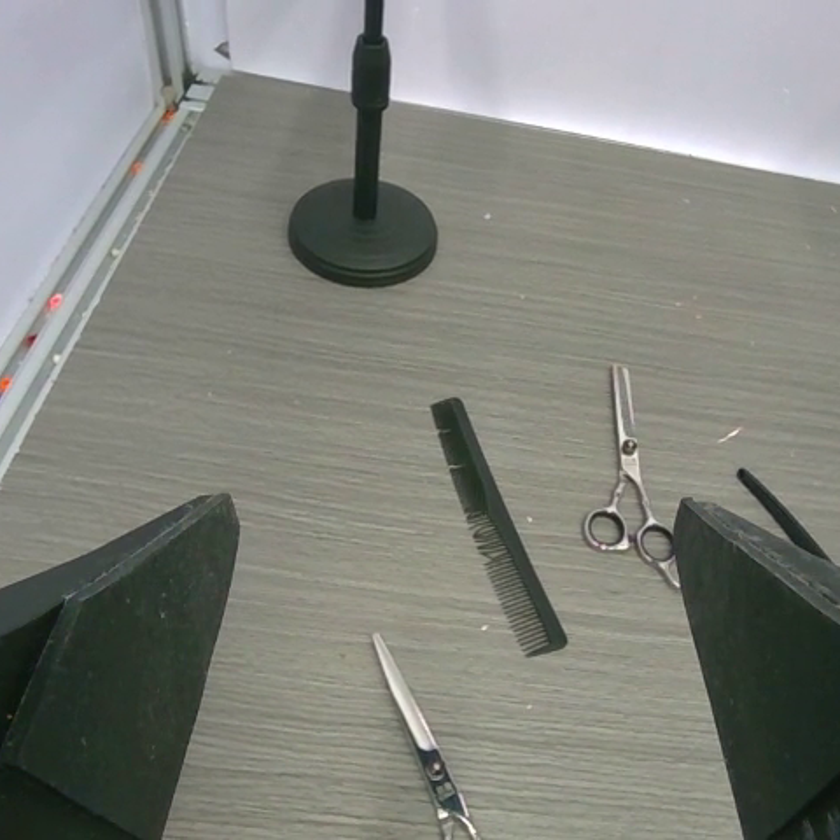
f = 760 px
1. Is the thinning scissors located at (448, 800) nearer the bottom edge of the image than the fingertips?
yes
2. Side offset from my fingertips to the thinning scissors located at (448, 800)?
5 mm to the left
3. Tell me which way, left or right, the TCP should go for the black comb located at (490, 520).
right
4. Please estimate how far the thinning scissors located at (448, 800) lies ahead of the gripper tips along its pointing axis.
6 mm
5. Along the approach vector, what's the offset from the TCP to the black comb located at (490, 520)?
155 mm
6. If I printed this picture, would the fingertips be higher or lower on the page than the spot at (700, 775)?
higher
